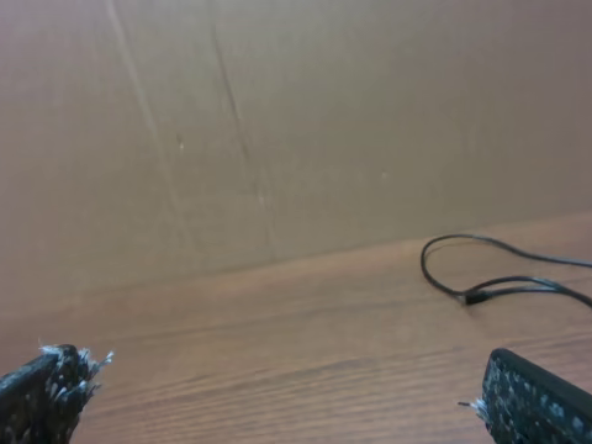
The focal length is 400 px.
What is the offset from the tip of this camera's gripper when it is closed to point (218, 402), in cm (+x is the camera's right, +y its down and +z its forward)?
(-7.4, 14.2, 29.5)

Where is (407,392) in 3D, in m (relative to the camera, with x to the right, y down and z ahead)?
(0.096, 0.147, 0.344)

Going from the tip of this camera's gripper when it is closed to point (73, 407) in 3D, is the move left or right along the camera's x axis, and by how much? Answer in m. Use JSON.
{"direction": "left", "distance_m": 0.048}

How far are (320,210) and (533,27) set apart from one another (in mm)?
365

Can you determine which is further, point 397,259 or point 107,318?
point 107,318

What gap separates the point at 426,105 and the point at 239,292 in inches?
14.79

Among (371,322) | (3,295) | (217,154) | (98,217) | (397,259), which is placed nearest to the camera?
(371,322)

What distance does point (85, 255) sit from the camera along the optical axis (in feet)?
2.339

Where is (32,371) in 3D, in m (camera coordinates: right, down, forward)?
(-0.050, 0.028, 0.074)

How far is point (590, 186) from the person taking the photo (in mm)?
556

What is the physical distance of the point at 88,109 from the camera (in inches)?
24.28

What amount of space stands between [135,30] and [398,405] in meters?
0.580

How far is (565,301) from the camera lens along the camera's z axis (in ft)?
1.307

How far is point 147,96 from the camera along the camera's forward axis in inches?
23.50

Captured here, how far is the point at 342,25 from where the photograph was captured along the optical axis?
0.527m

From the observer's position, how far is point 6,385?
2.71 inches

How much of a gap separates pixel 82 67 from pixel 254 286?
42.1 centimetres

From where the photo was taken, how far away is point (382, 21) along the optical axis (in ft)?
1.700

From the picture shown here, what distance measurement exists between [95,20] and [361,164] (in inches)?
17.24

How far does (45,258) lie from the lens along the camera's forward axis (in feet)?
2.385

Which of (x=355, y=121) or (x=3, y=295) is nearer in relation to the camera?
(x=355, y=121)

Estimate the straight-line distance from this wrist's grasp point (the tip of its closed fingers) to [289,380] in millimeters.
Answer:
324

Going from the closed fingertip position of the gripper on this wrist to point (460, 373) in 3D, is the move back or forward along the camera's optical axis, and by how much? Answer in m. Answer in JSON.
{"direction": "forward", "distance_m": 0.255}

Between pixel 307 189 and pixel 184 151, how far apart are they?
200 millimetres

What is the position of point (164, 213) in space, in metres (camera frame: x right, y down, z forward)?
(-0.218, -0.013, 0.661)

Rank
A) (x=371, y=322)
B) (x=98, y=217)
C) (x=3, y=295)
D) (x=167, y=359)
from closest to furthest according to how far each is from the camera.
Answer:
(x=371, y=322) < (x=167, y=359) < (x=98, y=217) < (x=3, y=295)
